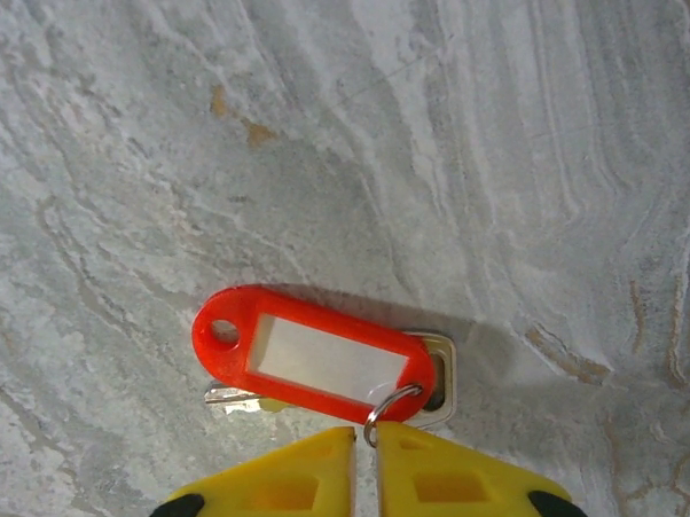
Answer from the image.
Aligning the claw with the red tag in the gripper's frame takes 1 cm left and 2 cm up.
